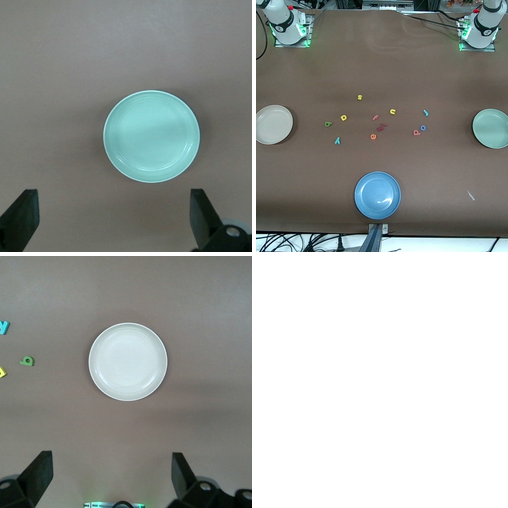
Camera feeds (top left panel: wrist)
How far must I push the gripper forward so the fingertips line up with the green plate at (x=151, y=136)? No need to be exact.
Roughly 38 cm.
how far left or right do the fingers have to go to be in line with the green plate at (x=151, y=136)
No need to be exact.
Right 5 cm.
